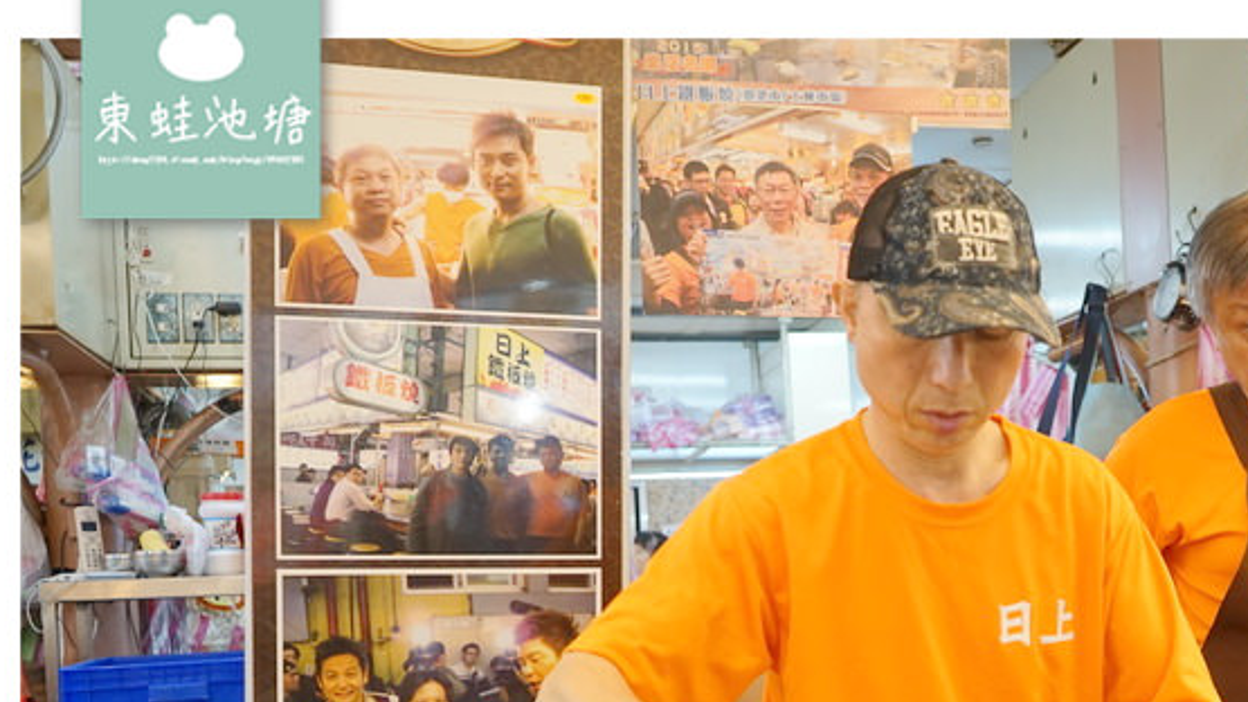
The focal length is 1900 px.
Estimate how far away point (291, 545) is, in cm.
236.0
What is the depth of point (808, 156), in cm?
267.9
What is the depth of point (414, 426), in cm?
237.9
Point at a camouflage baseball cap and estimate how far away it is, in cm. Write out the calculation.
Pixel: (950, 255)
Opposite edges: (866, 203), (1060, 336)
Size in pixels = sqrt((1060 - 866)^2 + (336 - 203)^2) = 235 px
Actual size: about 24.8 cm
Distance = focal length * actual size / size in pixels = 1900 * 24.8 / 235 = 200.5 cm
